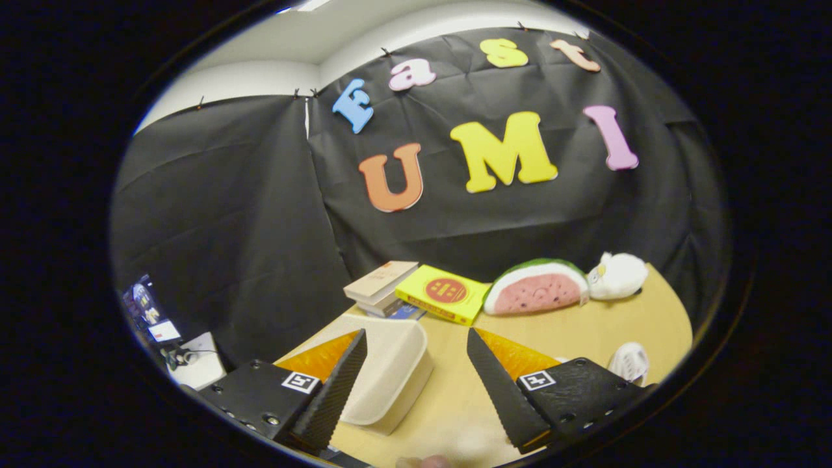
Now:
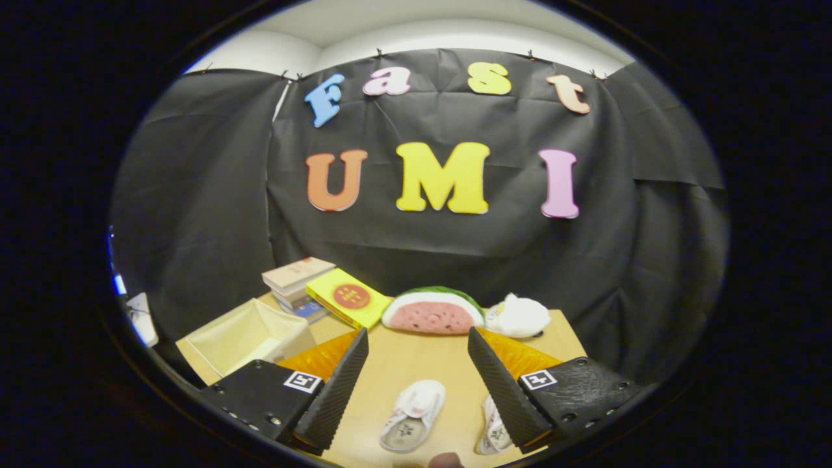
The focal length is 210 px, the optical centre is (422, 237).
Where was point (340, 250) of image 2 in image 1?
[420, 247]
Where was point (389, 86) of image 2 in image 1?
[415, 78]
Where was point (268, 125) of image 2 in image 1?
[305, 143]
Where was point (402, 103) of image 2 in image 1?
[435, 91]
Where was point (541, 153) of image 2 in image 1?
[585, 111]
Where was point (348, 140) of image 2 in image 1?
[396, 137]
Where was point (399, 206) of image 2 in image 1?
[469, 189]
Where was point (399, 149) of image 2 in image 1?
[453, 133]
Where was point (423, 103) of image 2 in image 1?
[456, 86]
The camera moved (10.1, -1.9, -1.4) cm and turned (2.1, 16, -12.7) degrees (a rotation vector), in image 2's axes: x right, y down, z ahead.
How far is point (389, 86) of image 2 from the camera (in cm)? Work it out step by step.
Match in image 1: (415, 78)
Lens distortion: too large to triangulate
Depth ≈ 69.4 cm
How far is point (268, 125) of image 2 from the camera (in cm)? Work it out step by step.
Match in image 1: (305, 143)
Lens distortion: too large to triangulate
Depth ≈ 76.6 cm
